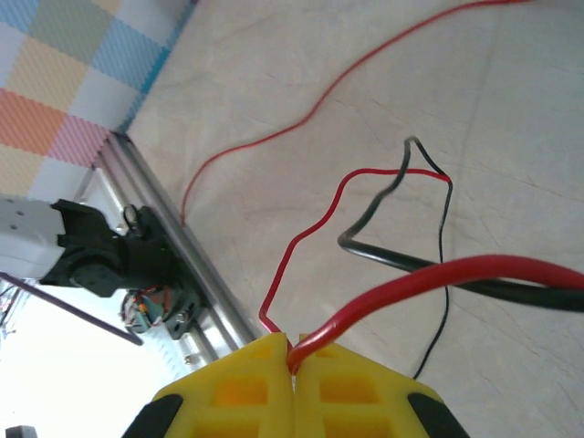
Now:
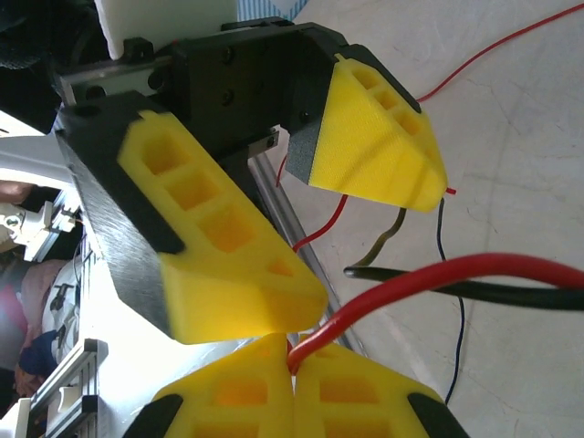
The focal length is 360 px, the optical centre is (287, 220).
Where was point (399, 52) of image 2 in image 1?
[273, 78]
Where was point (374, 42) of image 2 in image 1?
[249, 69]
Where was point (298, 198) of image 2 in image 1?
[205, 235]
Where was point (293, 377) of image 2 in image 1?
on the gripper
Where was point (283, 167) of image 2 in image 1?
[186, 206]
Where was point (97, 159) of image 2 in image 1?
moved
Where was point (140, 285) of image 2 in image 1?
out of view
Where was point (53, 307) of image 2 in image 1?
out of view
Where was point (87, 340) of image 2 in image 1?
[6, 431]
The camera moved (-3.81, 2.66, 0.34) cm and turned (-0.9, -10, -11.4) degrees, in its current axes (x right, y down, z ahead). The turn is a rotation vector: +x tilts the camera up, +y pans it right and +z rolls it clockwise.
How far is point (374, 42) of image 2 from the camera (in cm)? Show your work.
Same point in image 1: (249, 69)
Lens distortion: small
With the camera's turn undone = (249, 69) rotated by (0.9, 10, 11.4) degrees = (343, 63)
Parallax in x = 343 - 374 = -31 px
Pixels from centre = 343 - 287 = 56 px
Depth = (focal length * move right - pixels from centre * move ahead) / parallax = (360 * (-3.81) - 56 * 0.34) / (-31) = (-1371.6 - 19.04) / (-31) = -1390.64 / (-31) = 44.9 cm
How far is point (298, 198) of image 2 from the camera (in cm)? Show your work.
Same point in image 1: (205, 235)
Lens distortion: small
With the camera's turn undone = (205, 235) rotated by (0.9, 10, 11.4) degrees = (268, 219)
Parallax in x = 268 - 298 = -30 px
Pixels from centre = 268 - 287 = -19 px
Depth = (focal length * move right - pixels from centre * move ahead) / parallax = (360 * (-3.81) - (-19) * 0.34) / (-30) = (-1371.6 - (-6.46)) / (-30) = -1365.14 / (-30) = 45.5 cm
